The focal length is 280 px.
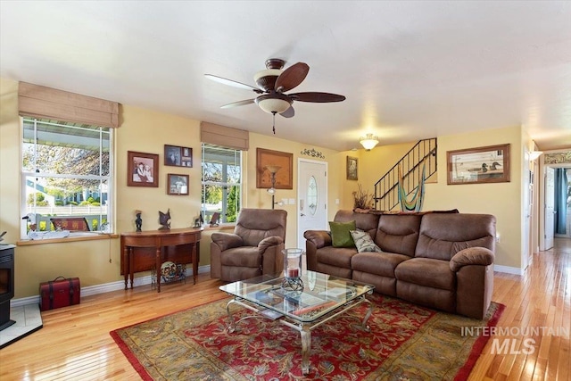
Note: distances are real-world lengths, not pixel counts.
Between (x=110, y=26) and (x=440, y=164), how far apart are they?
17.5 feet

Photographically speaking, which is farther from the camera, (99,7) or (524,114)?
(524,114)

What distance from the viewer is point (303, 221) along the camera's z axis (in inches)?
240

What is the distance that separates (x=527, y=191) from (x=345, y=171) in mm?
3557

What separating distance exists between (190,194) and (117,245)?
1.19 meters

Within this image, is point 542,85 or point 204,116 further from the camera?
point 204,116

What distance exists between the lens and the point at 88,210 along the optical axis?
349cm

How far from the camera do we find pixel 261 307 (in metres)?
2.24

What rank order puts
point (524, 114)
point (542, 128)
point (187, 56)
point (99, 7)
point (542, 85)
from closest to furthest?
point (99, 7), point (187, 56), point (542, 85), point (524, 114), point (542, 128)

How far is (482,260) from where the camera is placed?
2.61 m

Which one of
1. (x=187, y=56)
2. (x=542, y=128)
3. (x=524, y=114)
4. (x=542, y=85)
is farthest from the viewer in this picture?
(x=542, y=128)

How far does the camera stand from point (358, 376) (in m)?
1.80

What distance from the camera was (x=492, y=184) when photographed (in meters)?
4.66

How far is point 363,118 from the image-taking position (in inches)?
162

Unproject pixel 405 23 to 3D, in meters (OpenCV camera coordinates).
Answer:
(0.81, -1.13, 1.89)

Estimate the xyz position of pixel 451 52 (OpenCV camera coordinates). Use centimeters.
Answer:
(133, -111, 225)

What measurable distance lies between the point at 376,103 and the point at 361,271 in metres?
2.08

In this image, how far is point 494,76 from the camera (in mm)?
2668

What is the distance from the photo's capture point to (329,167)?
22.0 feet

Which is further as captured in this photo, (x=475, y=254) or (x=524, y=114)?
(x=524, y=114)

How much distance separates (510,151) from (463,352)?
3.75 metres

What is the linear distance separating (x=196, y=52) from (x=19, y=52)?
4.85 ft

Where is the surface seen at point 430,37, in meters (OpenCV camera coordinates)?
(1.06, -1.12, 2.06)
